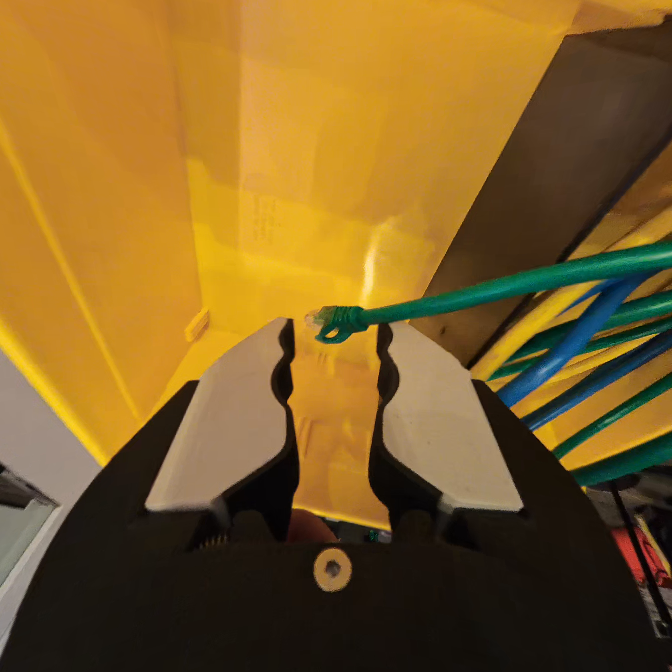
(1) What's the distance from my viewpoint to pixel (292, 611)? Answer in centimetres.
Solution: 4.3cm
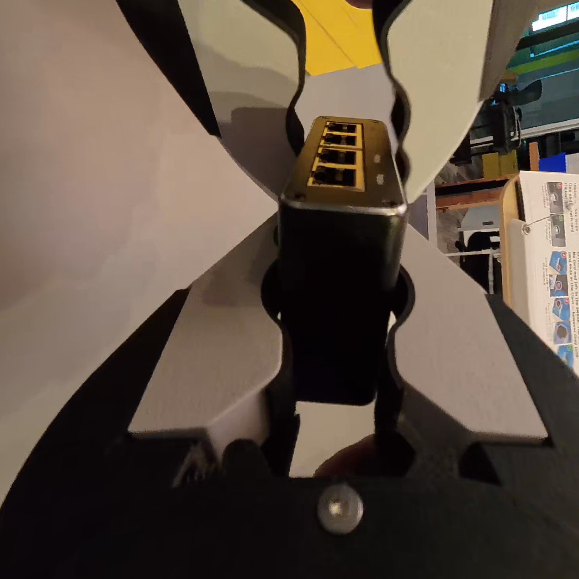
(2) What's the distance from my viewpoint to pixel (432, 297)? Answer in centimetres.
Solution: 8.8cm
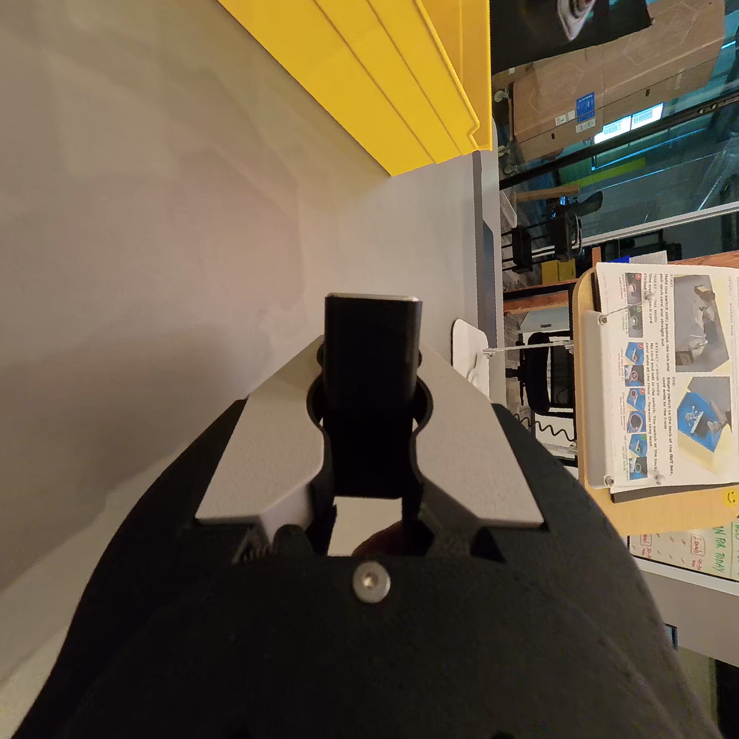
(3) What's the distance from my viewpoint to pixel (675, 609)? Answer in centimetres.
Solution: 434.8cm
